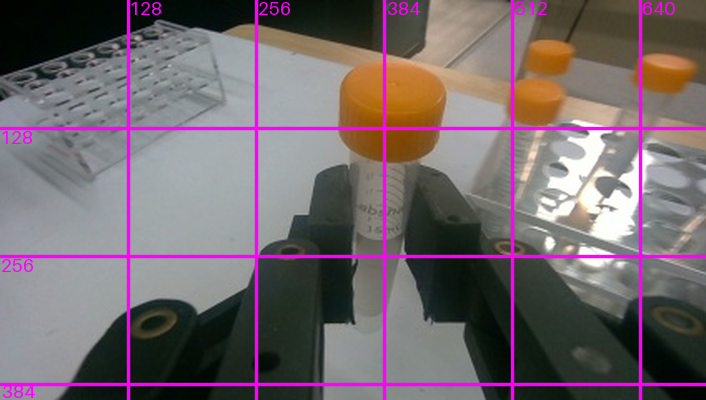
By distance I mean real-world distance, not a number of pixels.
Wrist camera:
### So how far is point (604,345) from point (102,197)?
roughly 0.337 m

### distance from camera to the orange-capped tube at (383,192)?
roughly 0.074 m

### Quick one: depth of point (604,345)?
roughly 0.048 m

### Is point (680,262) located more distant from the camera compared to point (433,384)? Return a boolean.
false

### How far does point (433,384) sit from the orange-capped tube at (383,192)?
roughly 0.152 m

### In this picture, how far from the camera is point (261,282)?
roughly 0.064 m

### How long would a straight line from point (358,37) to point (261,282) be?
roughly 1.589 m

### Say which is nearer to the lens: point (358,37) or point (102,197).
point (102,197)

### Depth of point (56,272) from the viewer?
roughly 0.238 m

